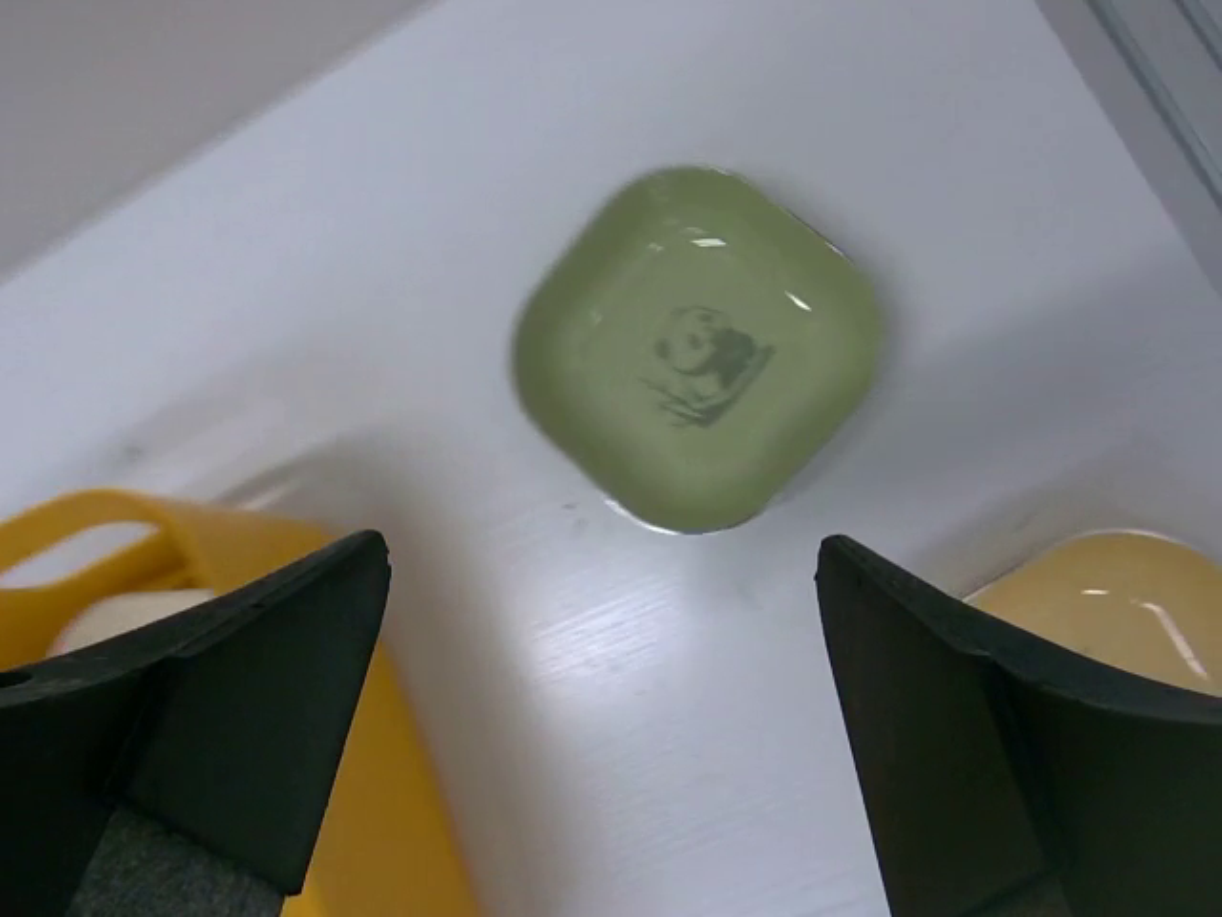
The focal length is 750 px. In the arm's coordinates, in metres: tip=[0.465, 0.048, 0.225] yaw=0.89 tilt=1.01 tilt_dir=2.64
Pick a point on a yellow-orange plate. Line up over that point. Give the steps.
Yellow-orange plate: at (1108, 612)
Going straight down, the gripper lands at: (736, 543)
Offset right in the image: about 0.152 m
Offset up in the image: about -0.027 m
Image right, in the arm's axes = (cos(yaw), sin(yaw)) = (cos(0.89), sin(0.89)) = (0.629, 0.777)
Image up, in the arm's axes = (-sin(yaw), cos(yaw)) = (-0.777, 0.629)
Move = offset right * image right + offset up * image up = 0.152 * (0.629, 0.777) + (-0.027) * (-0.777, 0.629) = (0.117, 0.101) m
New position = tip + move = (0.465, 0.048) + (0.117, 0.101) = (0.582, 0.149) m
Length of the move = sqrt(0.117^2 + 0.101^2) = 0.155 m
Lined up already (within 0.02 m)? 0.155 >= 0.02, so no
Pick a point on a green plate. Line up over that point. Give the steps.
Green plate: at (697, 344)
Going straight down, the gripper lands at: (736, 543)
Offset right in the image: about -0.016 m
Offset up in the image: about 0.093 m
Image right, in the arm's axes = (cos(yaw), sin(yaw)) = (cos(0.89), sin(0.89)) = (0.629, 0.777)
Image up, in the arm's axes = (-sin(yaw), cos(yaw)) = (-0.777, 0.629)
Move = offset right * image right + offset up * image up = -0.016 * (0.629, 0.777) + 0.093 * (-0.777, 0.629) = (-0.082, 0.046) m
New position = tip + move = (0.465, 0.048) + (-0.082, 0.046) = (0.383, 0.094) m
Length of the move = sqrt((-0.082)^2 + 0.046^2) = 0.094 m
Lined up already (within 0.02 m)? 0.094 >= 0.02, so no
